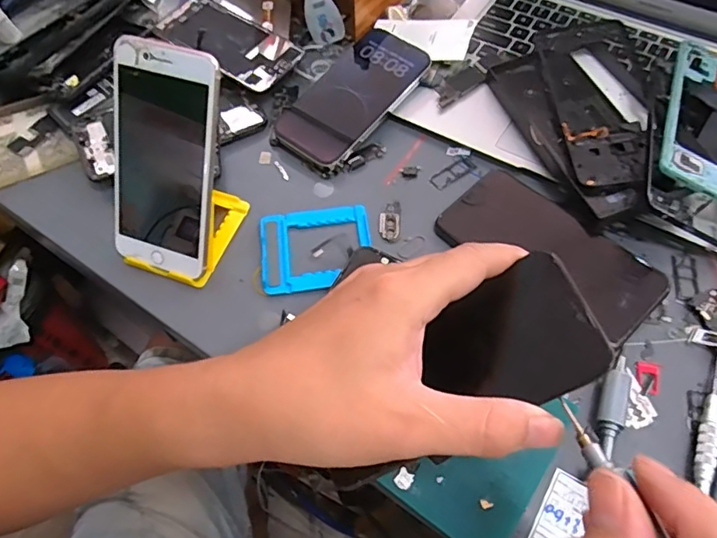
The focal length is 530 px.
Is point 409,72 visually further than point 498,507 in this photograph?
Yes

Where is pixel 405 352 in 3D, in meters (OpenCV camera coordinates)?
(0.020, 0.036, 0.225)

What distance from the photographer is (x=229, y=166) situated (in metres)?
0.447

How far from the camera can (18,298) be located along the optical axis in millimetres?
807

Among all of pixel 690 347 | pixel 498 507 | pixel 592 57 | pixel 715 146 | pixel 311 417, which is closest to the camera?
pixel 311 417

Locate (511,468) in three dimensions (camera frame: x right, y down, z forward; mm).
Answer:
(87, 114, 301)

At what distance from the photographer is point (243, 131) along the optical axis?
459mm

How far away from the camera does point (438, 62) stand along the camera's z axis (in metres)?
0.477

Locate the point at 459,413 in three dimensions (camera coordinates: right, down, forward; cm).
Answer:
(4.1, 5.8, 21.2)

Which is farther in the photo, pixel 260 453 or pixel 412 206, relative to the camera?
pixel 412 206

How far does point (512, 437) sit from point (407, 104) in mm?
329

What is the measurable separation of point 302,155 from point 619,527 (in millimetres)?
350

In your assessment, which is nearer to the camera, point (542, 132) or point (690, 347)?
point (690, 347)

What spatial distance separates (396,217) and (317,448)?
0.231 metres

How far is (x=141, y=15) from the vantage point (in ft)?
1.690

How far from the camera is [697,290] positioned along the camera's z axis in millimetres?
368

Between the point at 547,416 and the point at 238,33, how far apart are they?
1.405 feet

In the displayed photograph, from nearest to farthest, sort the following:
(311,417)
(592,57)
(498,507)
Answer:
(311,417) < (498,507) < (592,57)

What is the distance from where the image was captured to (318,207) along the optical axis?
426mm

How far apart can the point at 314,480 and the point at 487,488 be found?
56.0cm

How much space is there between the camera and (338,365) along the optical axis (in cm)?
21.9

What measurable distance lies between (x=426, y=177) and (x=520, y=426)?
261 millimetres

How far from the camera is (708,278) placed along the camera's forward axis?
0.373m
